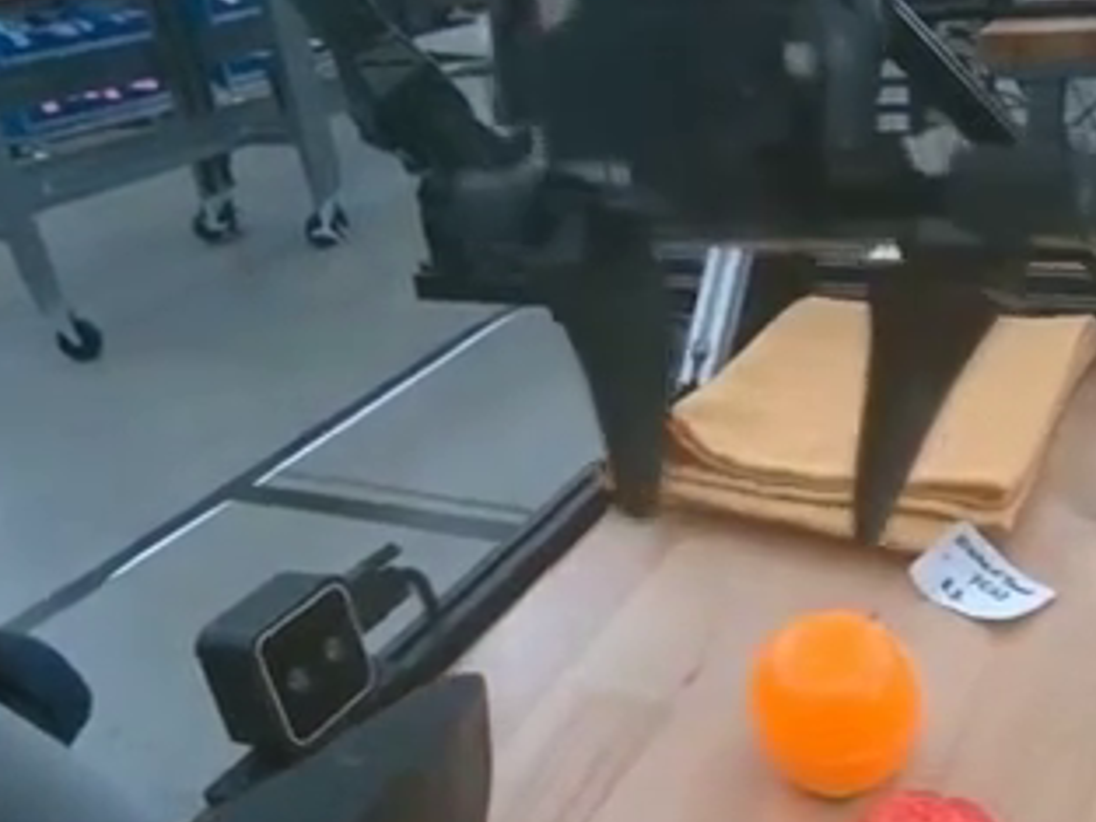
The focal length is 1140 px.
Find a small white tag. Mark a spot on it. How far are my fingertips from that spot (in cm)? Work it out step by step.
Where the fingertips would meet: at (825, 741), depth ≈ 10.9 cm
Small white tag: at (989, 575), depth ≈ 44.1 cm
Forward = object depth − fingertip depth = 44.1 − 10.9 = 33.2 cm
Right of the fingertips ≈ 9.6 cm
Down from the fingertips ≈ -0.8 cm
Straight-line distance = √(forward² + right² + down²) = √(33.2² + 9.6² + (-0.8)²) = 34.6 cm
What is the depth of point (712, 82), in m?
0.243
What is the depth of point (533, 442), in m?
2.737
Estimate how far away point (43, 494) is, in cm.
272.0
